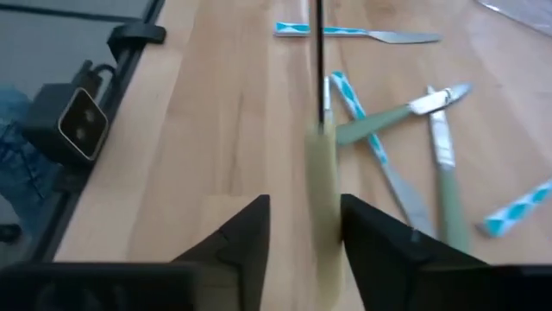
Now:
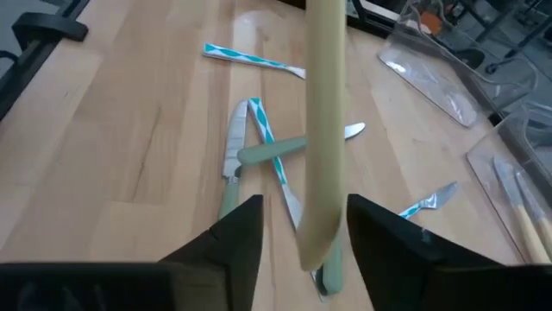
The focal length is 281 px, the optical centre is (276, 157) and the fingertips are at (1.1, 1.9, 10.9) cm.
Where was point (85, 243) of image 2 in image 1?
[191, 236]
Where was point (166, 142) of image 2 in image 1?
[252, 130]
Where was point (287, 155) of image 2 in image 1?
[384, 130]
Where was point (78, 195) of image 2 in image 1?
[180, 192]
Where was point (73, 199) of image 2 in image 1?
[176, 196]
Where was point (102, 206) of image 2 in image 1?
[201, 201]
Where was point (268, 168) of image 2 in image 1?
[363, 146]
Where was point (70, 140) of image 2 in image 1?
[166, 139]
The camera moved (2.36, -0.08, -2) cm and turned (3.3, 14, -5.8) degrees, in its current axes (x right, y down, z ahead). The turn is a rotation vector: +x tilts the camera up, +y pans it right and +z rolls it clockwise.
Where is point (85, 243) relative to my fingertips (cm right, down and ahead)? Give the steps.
Match in image 1: (191, 236)
Lens distortion: small, but there's too little parallax to triangulate reliably
Depth by eye ≈ 19.6 cm
Right of the camera ≈ -13.5 cm
Down from the camera ≈ 6.1 cm
Offset = (right, down, depth) - fingertips = (-13.5, 6.1, 19.6) - (1.1, 1.9, 10.9) = (-14.6, 4.2, 8.7) cm
Between the fingers? no
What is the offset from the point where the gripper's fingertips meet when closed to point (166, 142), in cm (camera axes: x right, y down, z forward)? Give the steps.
Match in image 1: (252, 130)
Lens distortion: small, but there's too little parallax to triangulate reliably
Depth by eye ≈ 26.8 cm
Right of the camera = (x - centre x) × depth / focal length = (166 - 276) × 26.8 / 281 = -10.5 cm
Down from the camera = (y - centre y) × depth / focal length = (142 - 157) × 26.8 / 281 = -1.4 cm
Offset = (right, down, depth) - fingertips = (-10.5, -1.4, 26.8) - (1.1, 1.9, 10.9) = (-11.6, -3.3, 15.9) cm
Between the fingers? no
